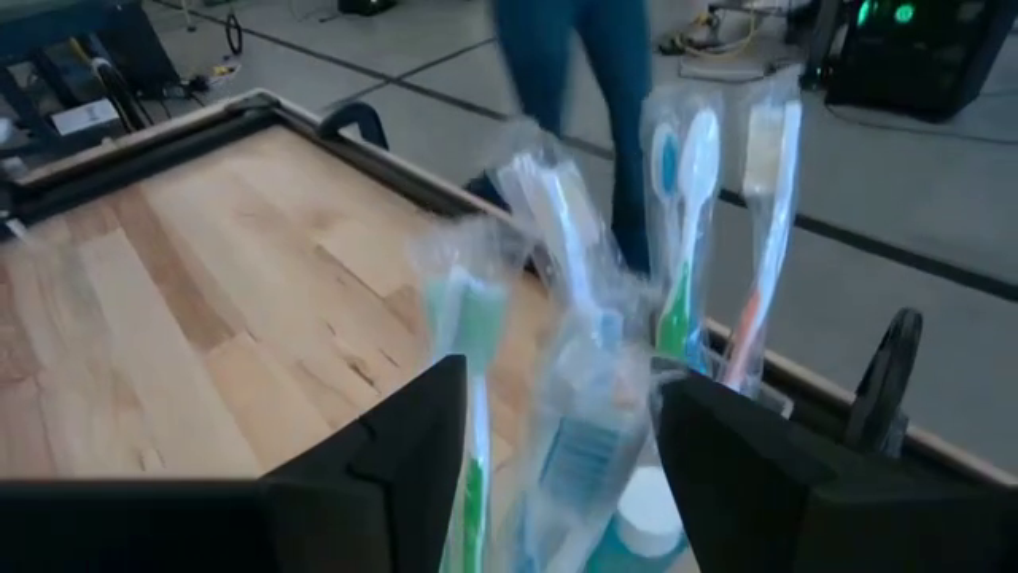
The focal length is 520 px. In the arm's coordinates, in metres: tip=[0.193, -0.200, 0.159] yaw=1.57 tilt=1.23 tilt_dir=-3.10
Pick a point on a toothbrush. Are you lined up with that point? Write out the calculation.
Toothbrush: pixel (775, 120)
Where the gripper would land if lowered vertically: (562, 418)
Offset right in the picture ≈ 0.080 m
Offset up in the picture ≈ 0.097 m
Picture right, in the arm's axes = (cos(yaw), sin(yaw)) = (cos(1.57), sin(1.57)) = (0.001, 1.000)
Picture up, in the arm's axes = (-sin(yaw), cos(yaw)) = (-1.000, 0.001)
Move = offset right * picture right + offset up * picture up = 0.080 * (0.001, 1.000) + 0.097 * (-1.000, 0.001) = (-0.097, 0.080) m
New position = tip + move = (0.193, -0.200) + (-0.097, 0.080) = (0.096, -0.120) m
Length of the move = sqrt((-0.097)^2 + 0.080^2) = 0.126 m
Lined up (within 0.02 m)? 0.126 >= 0.02, so no
